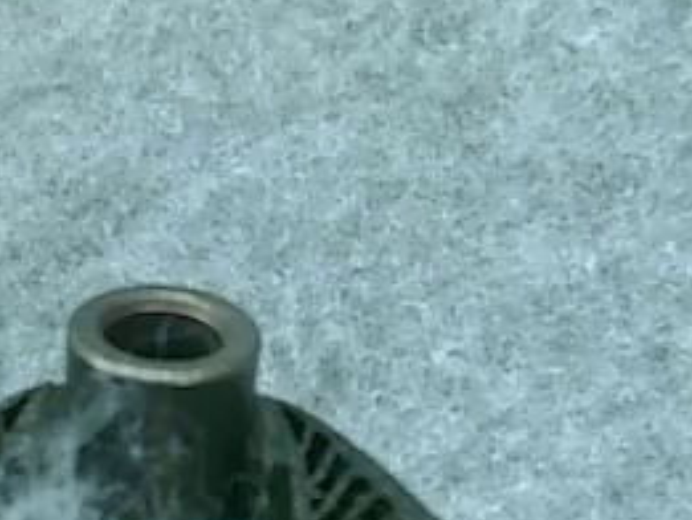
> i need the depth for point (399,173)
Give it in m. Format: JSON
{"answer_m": 0.194}
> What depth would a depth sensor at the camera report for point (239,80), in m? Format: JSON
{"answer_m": 0.198}
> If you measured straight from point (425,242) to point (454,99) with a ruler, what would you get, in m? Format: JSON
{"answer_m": 0.024}
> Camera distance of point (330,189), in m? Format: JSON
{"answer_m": 0.194}
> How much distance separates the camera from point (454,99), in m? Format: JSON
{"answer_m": 0.196}
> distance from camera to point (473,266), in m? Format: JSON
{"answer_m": 0.191}
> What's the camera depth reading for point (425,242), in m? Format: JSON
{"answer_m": 0.192}
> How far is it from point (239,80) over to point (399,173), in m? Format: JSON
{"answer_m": 0.031}
